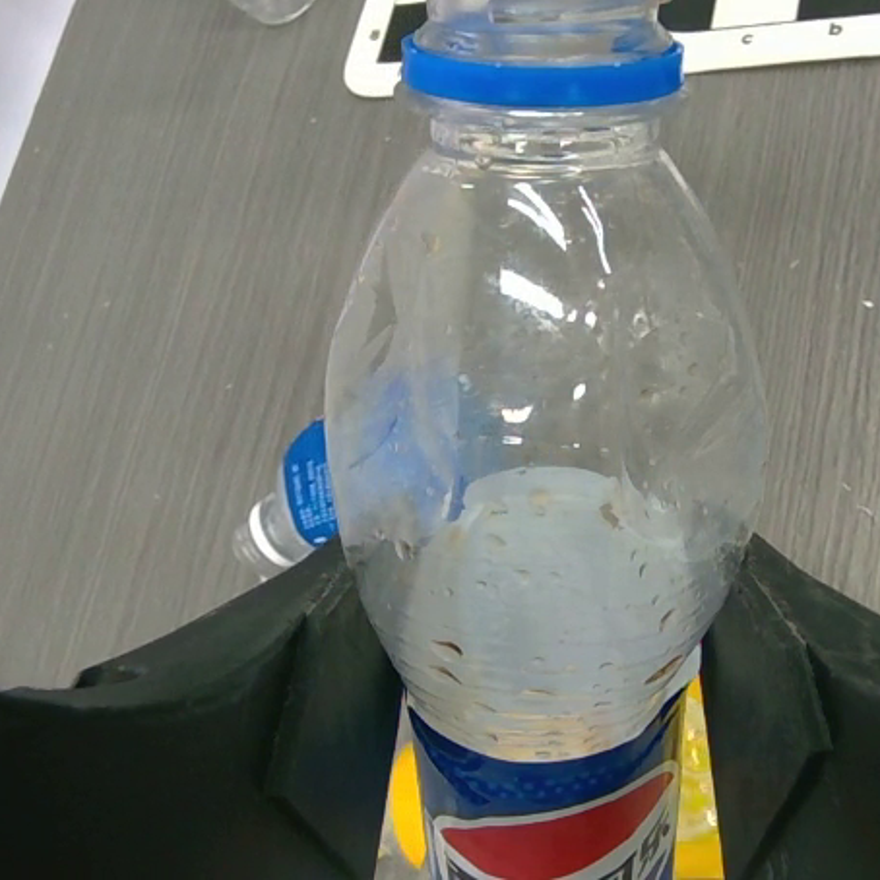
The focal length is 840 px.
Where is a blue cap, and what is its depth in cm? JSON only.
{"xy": [464, 80], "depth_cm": 8.0}
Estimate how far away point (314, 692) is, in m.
0.09
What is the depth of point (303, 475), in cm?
32.8
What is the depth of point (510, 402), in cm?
8.5
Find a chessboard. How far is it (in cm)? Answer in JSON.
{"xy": [772, 6], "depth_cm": 36.2}
